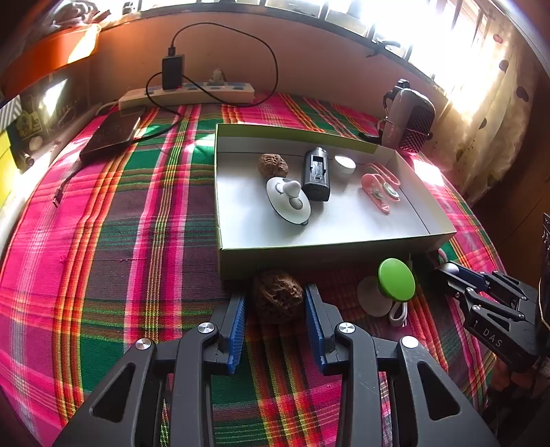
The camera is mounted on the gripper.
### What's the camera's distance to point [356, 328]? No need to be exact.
8 centimeters

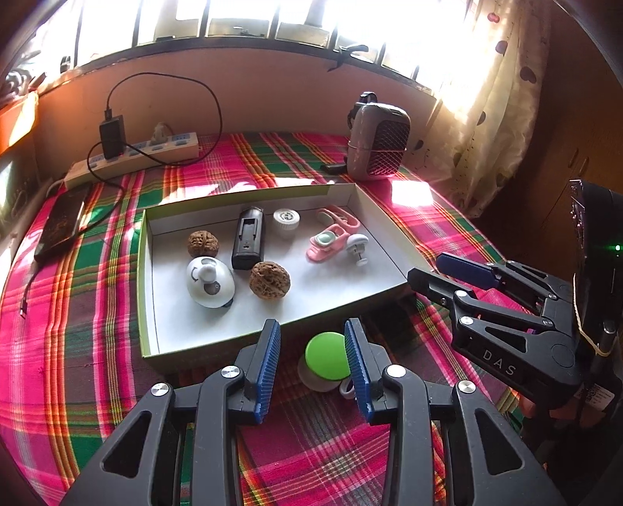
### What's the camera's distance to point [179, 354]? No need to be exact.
11 centimeters

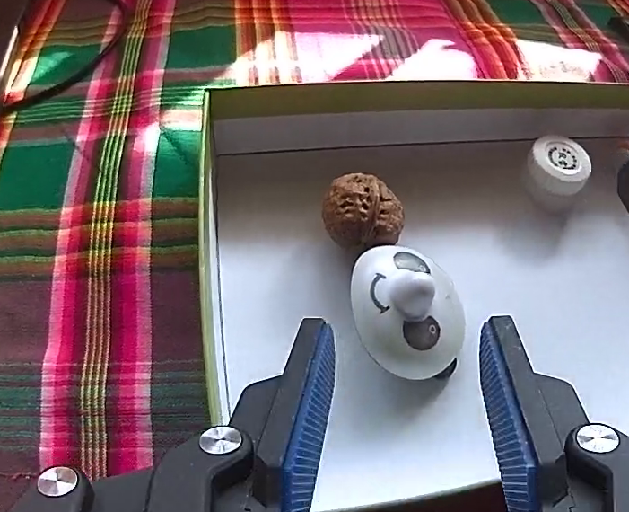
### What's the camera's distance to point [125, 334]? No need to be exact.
18 centimeters

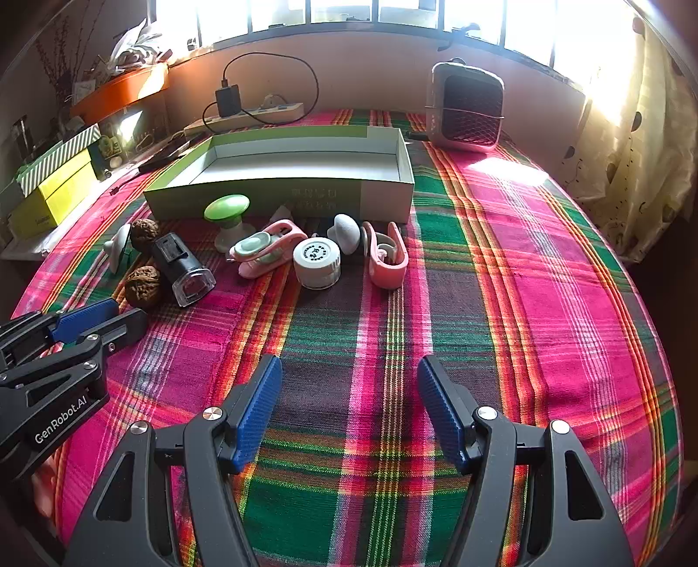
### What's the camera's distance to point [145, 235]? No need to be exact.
17 centimeters

